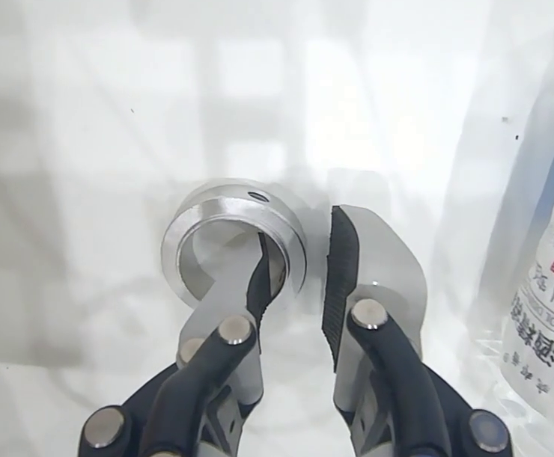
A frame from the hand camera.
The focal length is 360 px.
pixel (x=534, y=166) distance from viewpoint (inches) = 4.5
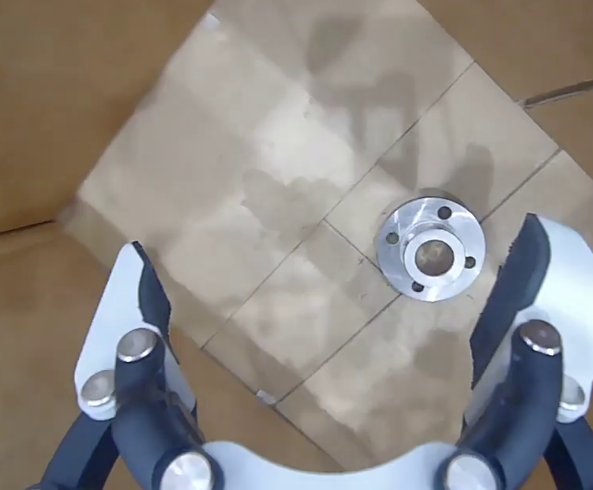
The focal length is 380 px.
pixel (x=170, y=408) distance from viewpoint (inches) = 3.1
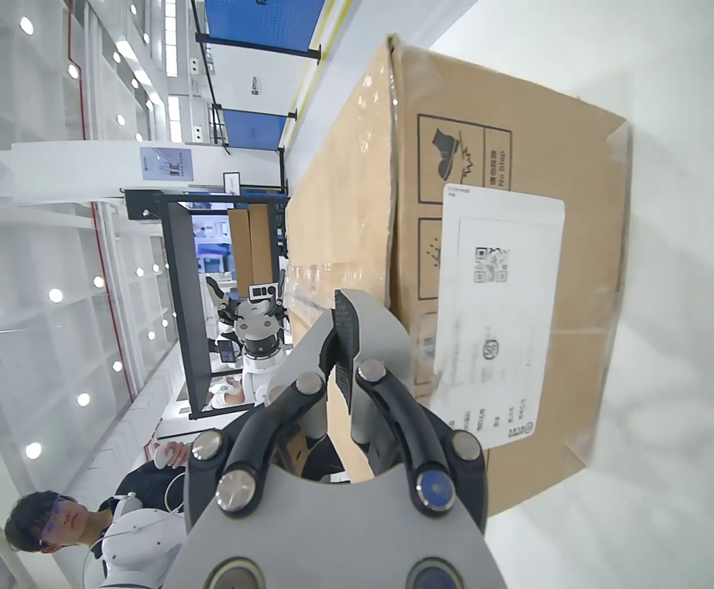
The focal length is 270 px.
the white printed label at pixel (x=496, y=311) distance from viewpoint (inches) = 5.0
